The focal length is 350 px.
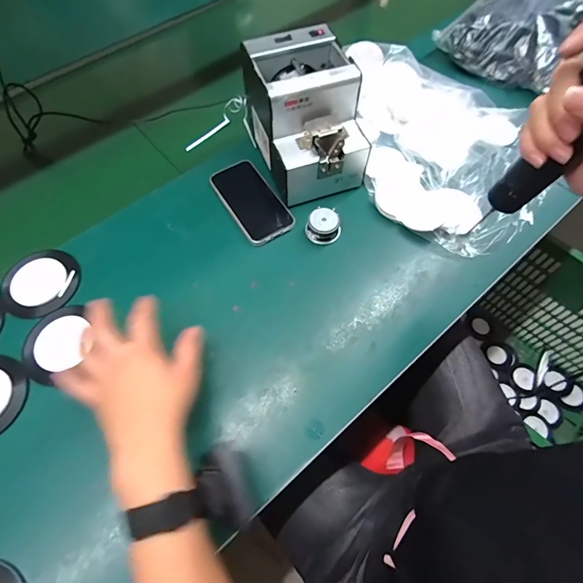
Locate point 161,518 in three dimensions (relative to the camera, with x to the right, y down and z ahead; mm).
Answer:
(-102, 179, 278)

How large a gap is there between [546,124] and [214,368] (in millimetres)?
386

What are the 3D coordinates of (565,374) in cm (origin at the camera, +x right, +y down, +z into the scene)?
(85.9, 25.9, 110.9)

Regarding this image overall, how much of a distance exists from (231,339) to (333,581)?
0.341 meters

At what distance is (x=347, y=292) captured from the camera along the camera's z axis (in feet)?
1.550

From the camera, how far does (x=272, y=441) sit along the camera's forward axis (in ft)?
1.281

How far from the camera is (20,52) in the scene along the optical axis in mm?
971

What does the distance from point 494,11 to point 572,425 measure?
1.115m

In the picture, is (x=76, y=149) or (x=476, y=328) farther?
(x=476, y=328)

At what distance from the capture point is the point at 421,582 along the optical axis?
288 mm

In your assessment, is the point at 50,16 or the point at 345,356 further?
the point at 50,16

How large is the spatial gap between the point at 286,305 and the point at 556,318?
97.3 centimetres

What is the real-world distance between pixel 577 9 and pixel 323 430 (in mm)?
819

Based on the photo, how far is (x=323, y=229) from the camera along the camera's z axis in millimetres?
491

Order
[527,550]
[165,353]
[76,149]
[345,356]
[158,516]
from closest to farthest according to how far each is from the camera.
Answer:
[527,550], [158,516], [165,353], [345,356], [76,149]

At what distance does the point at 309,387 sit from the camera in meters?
0.421

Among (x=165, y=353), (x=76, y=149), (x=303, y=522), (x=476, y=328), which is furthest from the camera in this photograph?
(x=476, y=328)

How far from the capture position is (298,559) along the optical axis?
486 mm

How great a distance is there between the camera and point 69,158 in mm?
620

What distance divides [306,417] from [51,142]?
0.616m

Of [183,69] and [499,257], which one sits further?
[183,69]

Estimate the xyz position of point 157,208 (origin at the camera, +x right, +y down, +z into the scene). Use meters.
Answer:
(-0.203, -0.126, 0.539)

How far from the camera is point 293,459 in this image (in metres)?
0.382
